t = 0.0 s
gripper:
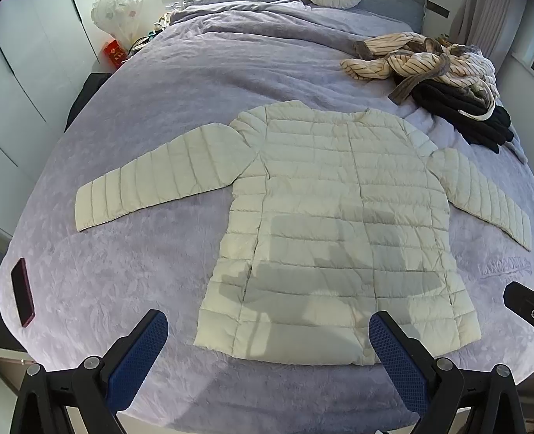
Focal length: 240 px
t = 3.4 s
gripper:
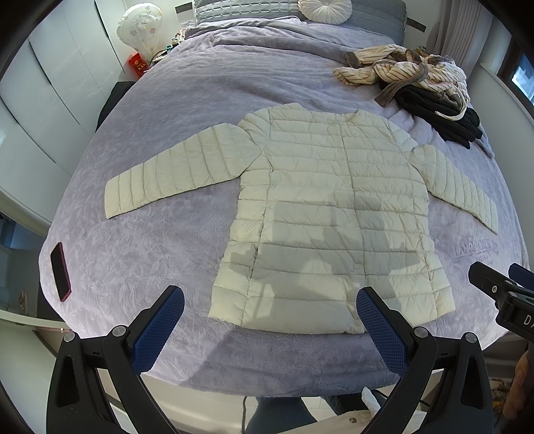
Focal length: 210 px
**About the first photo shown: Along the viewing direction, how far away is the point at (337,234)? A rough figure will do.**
34 centimeters from the camera.

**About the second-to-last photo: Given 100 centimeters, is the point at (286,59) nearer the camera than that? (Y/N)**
Y

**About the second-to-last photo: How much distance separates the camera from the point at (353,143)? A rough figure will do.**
I'd say 46 centimeters.

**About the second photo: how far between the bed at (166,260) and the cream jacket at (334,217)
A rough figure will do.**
Just about 31 centimeters.

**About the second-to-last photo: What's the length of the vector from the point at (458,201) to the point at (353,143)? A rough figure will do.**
Close to 25 centimeters.

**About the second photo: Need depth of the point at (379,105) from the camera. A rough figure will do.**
Roughly 52 centimeters.

